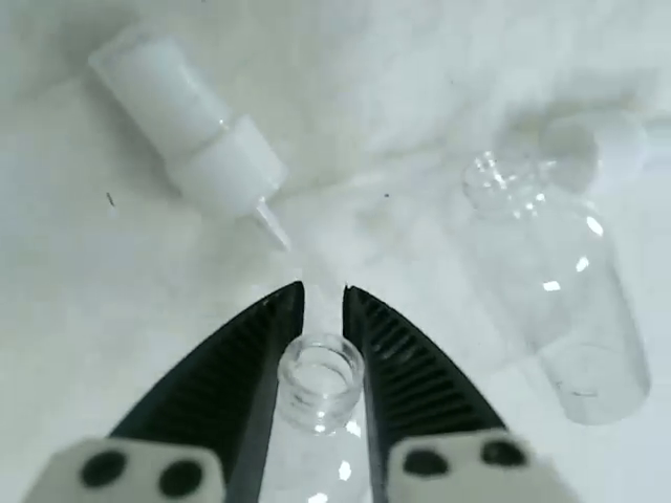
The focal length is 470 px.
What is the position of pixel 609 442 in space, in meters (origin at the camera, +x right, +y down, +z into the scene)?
(0.133, 0.097, 0.240)

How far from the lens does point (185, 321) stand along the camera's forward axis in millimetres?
149

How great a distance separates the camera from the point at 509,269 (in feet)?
0.577

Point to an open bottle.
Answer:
[320, 383]

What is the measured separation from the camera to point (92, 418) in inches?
6.07

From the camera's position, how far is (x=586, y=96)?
0.501 ft

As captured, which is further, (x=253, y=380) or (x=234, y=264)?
(x=234, y=264)

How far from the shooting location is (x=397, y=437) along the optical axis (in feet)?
0.289

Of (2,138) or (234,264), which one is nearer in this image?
(2,138)

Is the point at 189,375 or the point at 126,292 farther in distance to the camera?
the point at 126,292

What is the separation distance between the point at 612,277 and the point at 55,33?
0.657 ft

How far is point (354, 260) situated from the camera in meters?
0.158

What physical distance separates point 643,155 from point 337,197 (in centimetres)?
10.9

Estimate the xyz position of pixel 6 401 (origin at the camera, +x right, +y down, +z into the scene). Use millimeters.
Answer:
(-102, 45, 142)

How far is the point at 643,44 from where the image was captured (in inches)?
5.85

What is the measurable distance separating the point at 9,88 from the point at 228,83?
0.163 feet

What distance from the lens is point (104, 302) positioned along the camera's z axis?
0.456 ft
